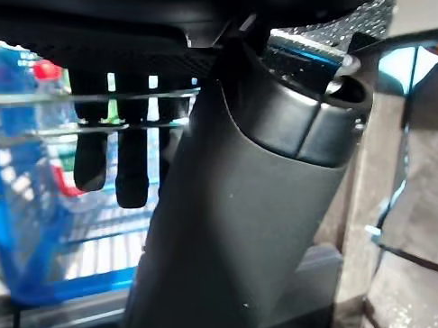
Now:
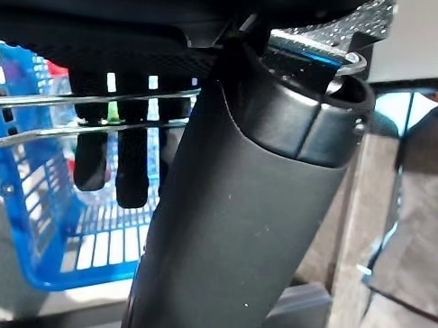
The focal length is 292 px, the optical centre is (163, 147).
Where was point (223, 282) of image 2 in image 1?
moved
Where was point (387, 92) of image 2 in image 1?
[391, 49]
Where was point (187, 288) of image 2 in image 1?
moved
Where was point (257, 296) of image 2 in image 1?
on the gripper
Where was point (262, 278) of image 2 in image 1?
on the gripper
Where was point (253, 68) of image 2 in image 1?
on the gripper
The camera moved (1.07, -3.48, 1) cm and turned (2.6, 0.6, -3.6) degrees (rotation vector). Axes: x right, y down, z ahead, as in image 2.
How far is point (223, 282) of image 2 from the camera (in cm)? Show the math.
Match in image 1: it moved, so can't triangulate
Depth by eye ~ 7.9 cm
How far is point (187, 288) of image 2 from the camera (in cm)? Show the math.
Match in image 1: it moved, so can't triangulate
Depth by eye ~ 8.2 cm
